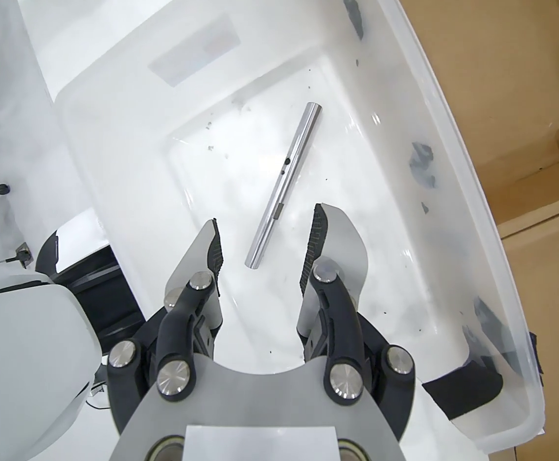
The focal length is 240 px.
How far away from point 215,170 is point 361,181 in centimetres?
13.5

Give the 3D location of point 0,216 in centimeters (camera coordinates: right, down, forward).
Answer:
(-135.3, -6.3, 101.8)

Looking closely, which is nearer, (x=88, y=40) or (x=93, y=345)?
(x=88, y=40)

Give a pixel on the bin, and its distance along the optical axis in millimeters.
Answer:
(440, 127), 106 millimeters

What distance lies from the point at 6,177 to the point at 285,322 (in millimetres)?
1616

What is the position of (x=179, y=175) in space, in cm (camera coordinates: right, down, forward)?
(-10.4, -5.4, 23.2)

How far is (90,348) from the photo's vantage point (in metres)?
0.306

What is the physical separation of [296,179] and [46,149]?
4.479 ft

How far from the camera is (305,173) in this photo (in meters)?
0.210

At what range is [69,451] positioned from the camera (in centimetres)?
124.0

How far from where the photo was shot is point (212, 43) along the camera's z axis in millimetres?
150

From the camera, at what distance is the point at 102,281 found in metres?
0.632

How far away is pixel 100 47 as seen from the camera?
0.226 metres

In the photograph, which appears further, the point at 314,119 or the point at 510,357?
the point at 314,119

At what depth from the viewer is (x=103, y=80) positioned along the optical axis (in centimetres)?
13.9

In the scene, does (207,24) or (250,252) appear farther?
(250,252)

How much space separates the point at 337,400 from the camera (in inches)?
2.27

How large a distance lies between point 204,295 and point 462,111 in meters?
0.229

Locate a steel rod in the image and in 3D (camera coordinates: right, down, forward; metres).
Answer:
(285, 181), at (0.001, -0.043, 0.214)
